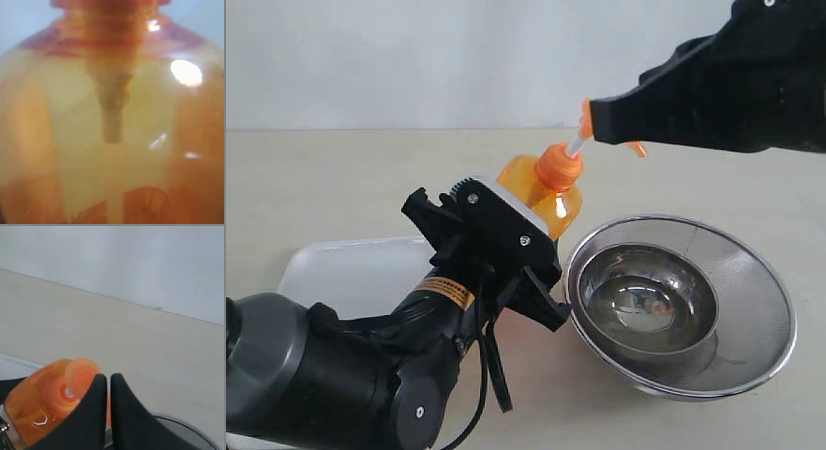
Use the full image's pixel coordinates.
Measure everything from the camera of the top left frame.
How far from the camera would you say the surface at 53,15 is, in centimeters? Approx. 43.2 cm.
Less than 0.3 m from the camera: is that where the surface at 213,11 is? No.
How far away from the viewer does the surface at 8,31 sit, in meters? Approx. 0.412 m.
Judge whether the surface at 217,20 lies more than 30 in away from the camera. No.
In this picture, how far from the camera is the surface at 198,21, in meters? Approx. 0.507 m.
